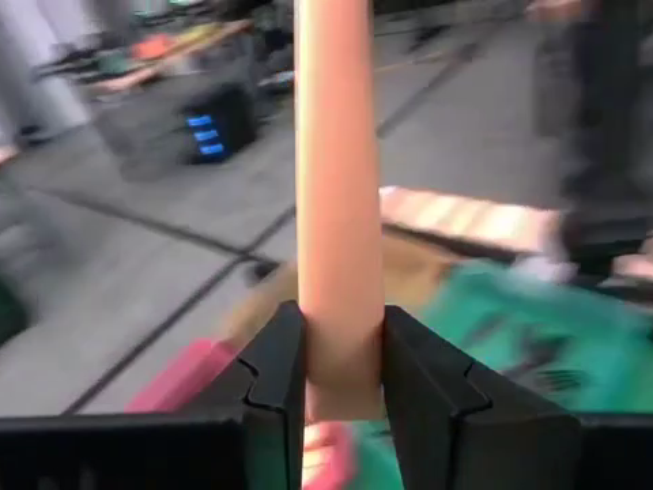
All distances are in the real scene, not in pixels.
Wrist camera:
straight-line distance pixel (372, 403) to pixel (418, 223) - 640mm.
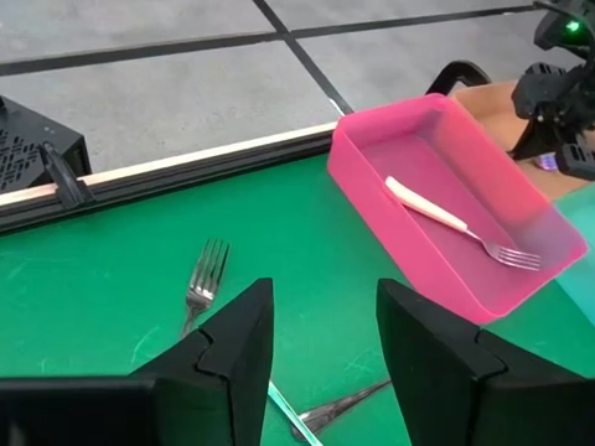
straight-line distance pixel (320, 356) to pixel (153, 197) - 222mm.
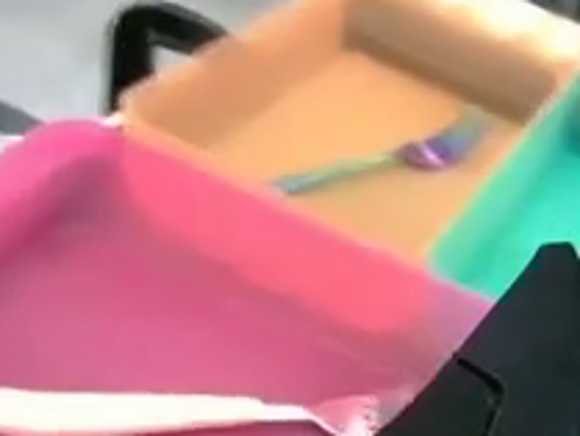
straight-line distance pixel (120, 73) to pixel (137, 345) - 256mm.
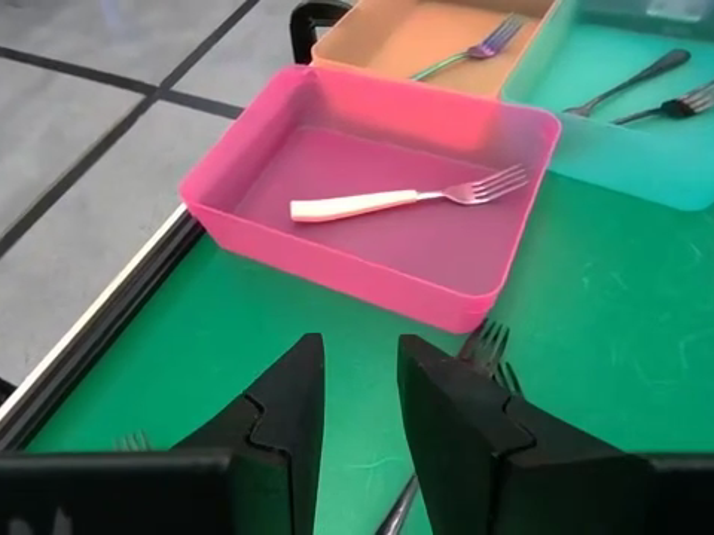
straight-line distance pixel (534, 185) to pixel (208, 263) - 268mm.
